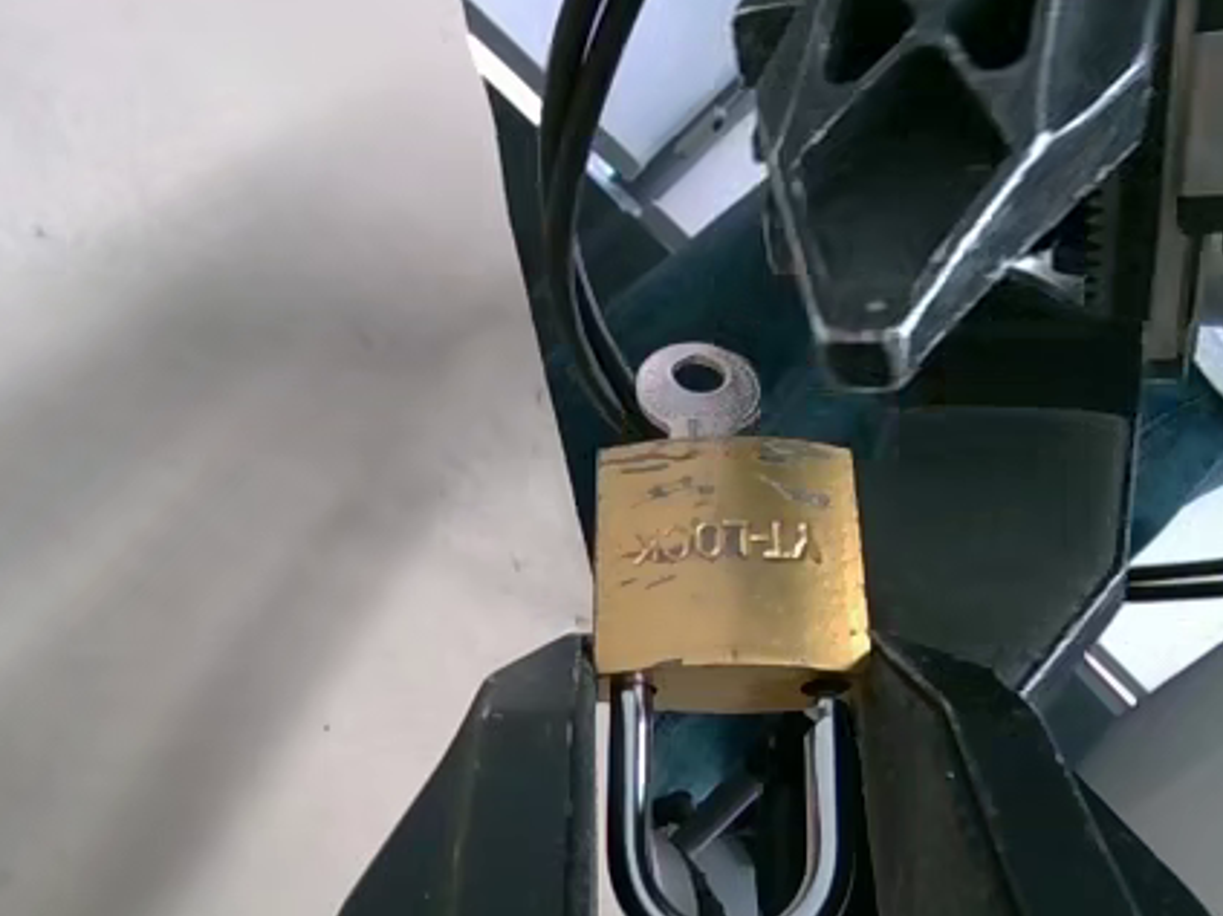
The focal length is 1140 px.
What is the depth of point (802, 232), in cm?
8.3
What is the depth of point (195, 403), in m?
0.25
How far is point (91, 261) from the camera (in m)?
0.24
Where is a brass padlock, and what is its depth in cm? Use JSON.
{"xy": [727, 538], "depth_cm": 9.5}
